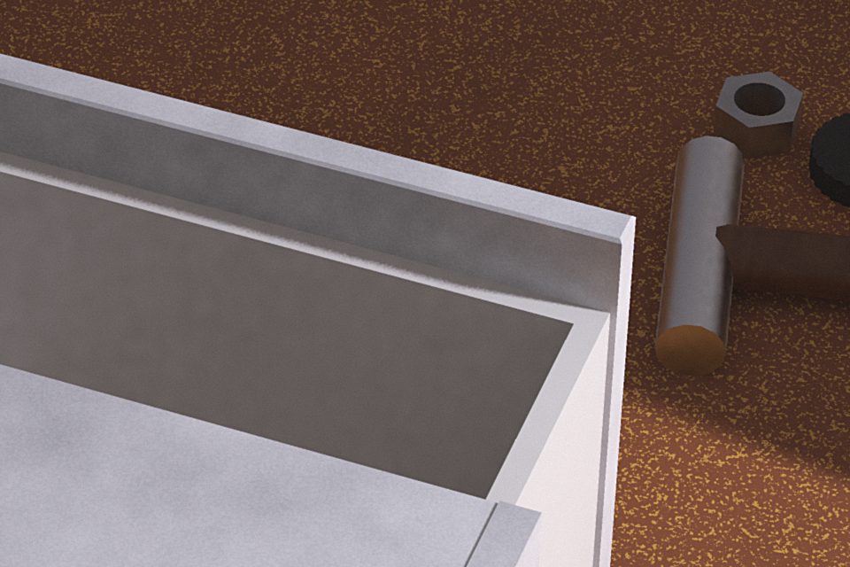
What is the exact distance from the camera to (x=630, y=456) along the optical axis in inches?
56.68

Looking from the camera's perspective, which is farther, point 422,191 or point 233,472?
point 422,191

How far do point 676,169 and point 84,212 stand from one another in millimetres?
467

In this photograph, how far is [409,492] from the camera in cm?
97.0

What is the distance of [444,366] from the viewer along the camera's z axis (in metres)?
1.105

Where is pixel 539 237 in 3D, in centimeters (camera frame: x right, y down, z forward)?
(3.2, -1.3, 107.0)

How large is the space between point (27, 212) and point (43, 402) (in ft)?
0.475

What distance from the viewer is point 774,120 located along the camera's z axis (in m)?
1.557

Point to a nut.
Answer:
(758, 101)

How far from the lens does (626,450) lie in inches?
56.78

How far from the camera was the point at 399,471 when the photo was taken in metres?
1.140

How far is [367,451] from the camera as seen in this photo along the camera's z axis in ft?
3.738

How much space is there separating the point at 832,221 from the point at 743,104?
0.072 m

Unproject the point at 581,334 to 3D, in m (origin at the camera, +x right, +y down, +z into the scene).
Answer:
(0.043, 0.014, 1.072)

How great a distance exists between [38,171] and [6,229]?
2.4cm

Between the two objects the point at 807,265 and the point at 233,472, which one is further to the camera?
the point at 807,265

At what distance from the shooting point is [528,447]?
3.409ft

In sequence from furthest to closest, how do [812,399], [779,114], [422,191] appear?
[779,114] > [812,399] > [422,191]
